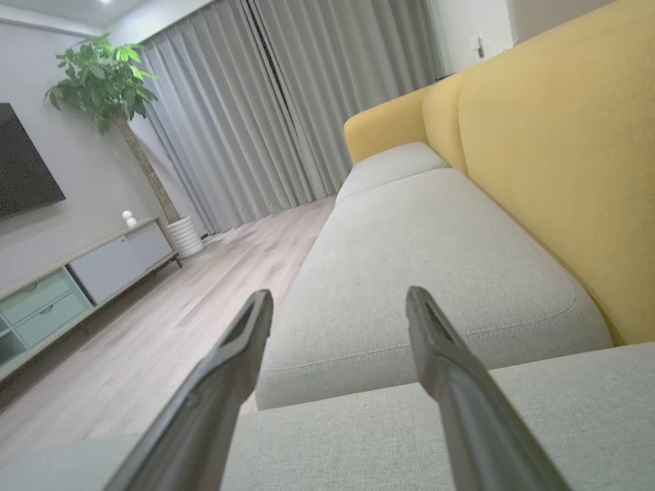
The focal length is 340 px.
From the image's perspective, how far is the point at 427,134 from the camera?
2370mm

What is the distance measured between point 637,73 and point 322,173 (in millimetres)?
3399

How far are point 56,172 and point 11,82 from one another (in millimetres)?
686

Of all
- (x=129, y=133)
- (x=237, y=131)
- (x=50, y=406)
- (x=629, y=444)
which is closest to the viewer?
(x=629, y=444)

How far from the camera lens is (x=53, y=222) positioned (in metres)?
2.439

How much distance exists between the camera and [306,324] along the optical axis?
1.960 feet

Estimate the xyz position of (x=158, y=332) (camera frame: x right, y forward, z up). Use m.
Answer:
(-0.924, 1.816, -0.476)

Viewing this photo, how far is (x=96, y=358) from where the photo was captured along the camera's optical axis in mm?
1797

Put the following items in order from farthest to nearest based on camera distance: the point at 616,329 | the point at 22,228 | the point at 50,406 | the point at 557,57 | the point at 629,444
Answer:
1. the point at 22,228
2. the point at 50,406
3. the point at 557,57
4. the point at 616,329
5. the point at 629,444

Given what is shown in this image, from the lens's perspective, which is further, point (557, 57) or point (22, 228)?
point (22, 228)

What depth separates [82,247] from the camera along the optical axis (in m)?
2.583

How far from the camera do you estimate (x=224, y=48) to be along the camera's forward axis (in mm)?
3410

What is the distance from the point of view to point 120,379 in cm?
145.7

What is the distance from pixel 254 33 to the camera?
10.889 ft

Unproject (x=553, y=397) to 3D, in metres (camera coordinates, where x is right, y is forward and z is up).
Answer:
(0.208, 0.289, -0.139)

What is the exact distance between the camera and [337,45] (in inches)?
127.25

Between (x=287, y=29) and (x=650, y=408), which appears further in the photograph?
(x=287, y=29)

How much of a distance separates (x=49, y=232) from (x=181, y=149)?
178.1 centimetres

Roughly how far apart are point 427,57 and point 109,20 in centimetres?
309.8

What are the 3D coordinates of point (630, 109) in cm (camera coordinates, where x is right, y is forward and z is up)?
(32.5, 35.2, 14.7)

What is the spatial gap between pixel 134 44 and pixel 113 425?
11.321ft

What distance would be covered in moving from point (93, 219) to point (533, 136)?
3.123m

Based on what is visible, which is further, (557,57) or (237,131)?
(237,131)
